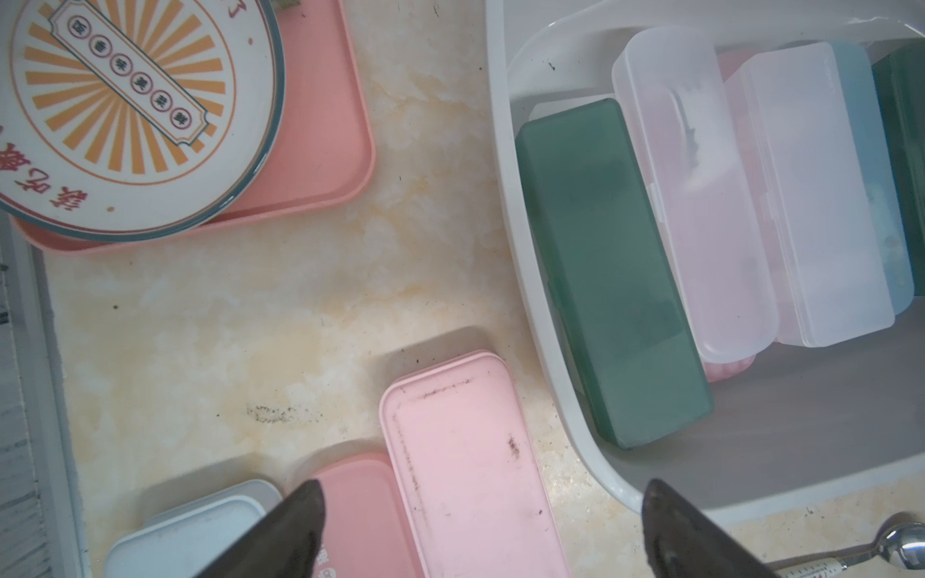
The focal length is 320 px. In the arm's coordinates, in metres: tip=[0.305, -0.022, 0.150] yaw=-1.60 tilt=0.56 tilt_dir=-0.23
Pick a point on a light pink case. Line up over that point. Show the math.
Light pink case: pixel (465, 451)
Going straight down, the gripper lands at: (450, 402)
Gap right in the image ≈ 0.010 m
Gap up in the image ≈ -0.028 m
Image right, in the arm's axes = (cos(yaw), sin(yaw)) = (cos(-1.60), sin(-1.60)) = (-0.029, -1.000)
Image up, in the arm's axes = (-sin(yaw), cos(yaw)) = (1.000, -0.029)
Move = gap right × image right + gap up × image up = 0.010 × (-0.029, -1.000) + (-0.028) × (1.000, -0.029) = (-0.028, -0.009) m
Target = tip + move = (0.305, -0.022) + (-0.028, -0.009) = (0.277, -0.031) m
Length of the move = √((-0.028)² + (-0.009)²) = 0.029 m
Lined up before moving (within 0.02 m)? 0.029 ≥ 0.02, so no
